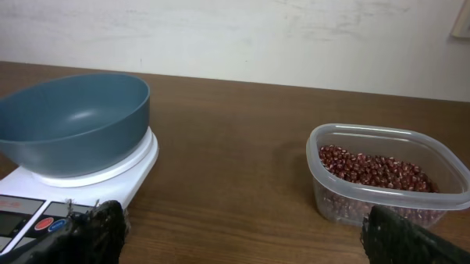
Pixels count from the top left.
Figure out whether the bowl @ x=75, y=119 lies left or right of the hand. left
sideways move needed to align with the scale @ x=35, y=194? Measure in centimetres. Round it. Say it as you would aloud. twenty-three centimetres left
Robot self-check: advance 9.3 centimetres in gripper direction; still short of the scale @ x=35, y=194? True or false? true
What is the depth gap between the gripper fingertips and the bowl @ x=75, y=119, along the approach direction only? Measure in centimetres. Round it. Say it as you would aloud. twenty-five centimetres
